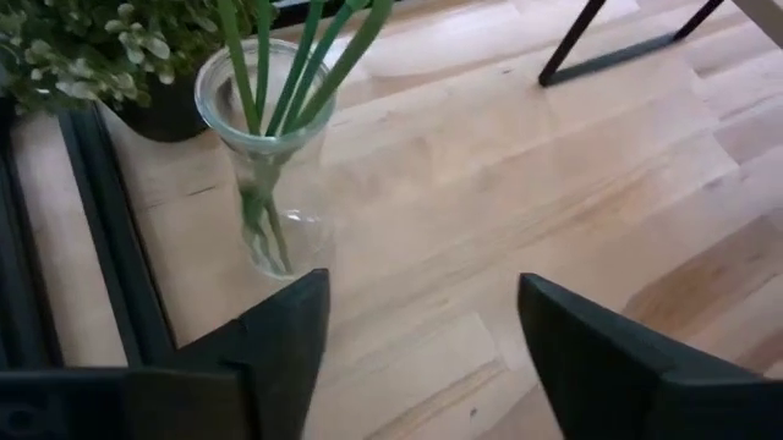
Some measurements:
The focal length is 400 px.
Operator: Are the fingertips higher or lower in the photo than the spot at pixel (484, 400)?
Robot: higher
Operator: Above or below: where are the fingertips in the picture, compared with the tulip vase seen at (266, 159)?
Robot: below
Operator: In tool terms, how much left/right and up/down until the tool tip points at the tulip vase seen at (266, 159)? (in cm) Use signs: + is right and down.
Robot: (-5.6, -2.9)
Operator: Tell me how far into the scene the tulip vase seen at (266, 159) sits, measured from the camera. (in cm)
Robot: 14.1
